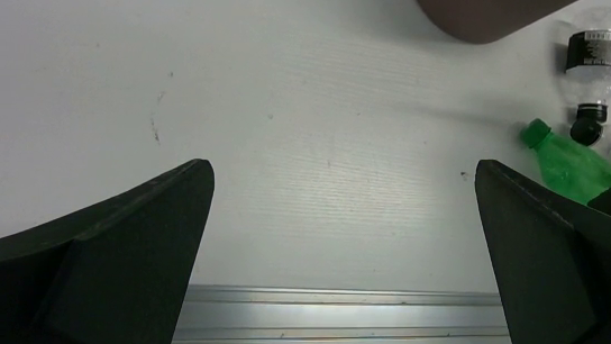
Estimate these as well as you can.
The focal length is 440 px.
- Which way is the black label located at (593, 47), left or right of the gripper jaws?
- right
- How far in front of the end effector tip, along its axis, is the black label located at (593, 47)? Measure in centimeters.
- 29.5 cm
